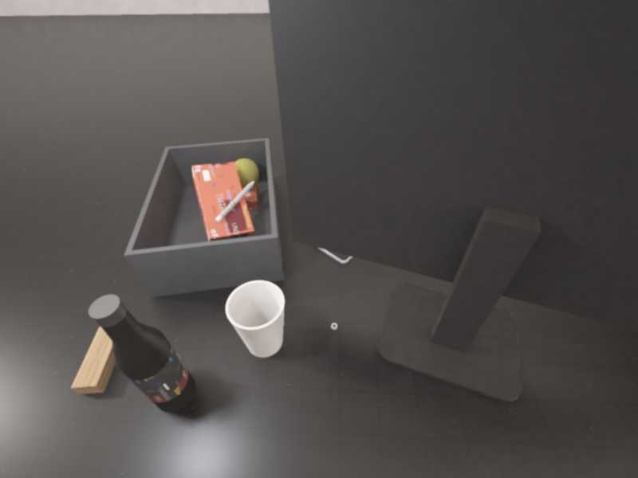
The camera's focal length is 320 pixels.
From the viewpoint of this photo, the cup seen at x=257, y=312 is 0.55 meters away.
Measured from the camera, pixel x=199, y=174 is 0.72 meters away.
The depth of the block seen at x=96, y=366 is 0.51 meters.
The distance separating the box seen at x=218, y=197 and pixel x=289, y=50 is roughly 0.43 meters.
